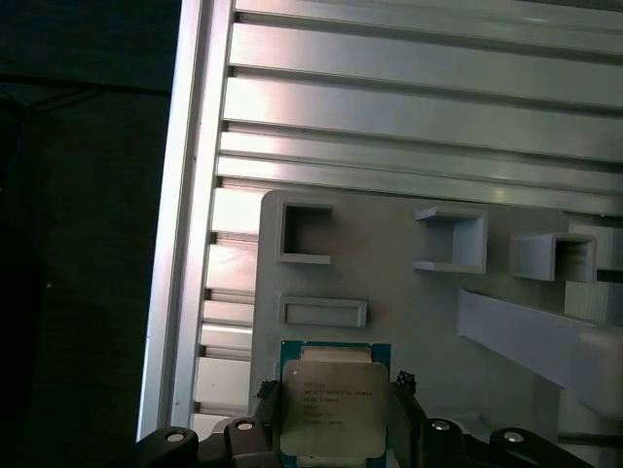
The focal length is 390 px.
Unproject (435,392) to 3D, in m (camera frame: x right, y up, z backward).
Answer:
(0.087, -0.107, -0.267)

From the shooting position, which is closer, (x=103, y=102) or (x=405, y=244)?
(x=405, y=244)

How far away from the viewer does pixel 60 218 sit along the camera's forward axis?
108.8cm

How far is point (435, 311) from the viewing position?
0.877 ft

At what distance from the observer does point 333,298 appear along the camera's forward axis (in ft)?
0.873

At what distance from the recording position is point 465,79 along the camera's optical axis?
0.277 m

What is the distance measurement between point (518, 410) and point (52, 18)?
4.759 ft

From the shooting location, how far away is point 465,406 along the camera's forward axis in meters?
0.268

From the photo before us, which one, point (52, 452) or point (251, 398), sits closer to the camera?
point (251, 398)

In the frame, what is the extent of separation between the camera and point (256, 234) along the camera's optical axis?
0.894 feet

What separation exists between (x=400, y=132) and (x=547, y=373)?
0.580ft

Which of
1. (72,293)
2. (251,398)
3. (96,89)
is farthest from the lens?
(72,293)

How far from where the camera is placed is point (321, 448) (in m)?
0.152

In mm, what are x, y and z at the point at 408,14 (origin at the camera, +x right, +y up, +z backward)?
(71, 163, -277)

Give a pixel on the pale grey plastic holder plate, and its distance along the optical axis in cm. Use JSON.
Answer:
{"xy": [409, 303], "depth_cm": 26.7}

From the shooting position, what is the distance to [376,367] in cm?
15.3

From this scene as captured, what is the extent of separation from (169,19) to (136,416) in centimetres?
113.9

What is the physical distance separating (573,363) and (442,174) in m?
0.162
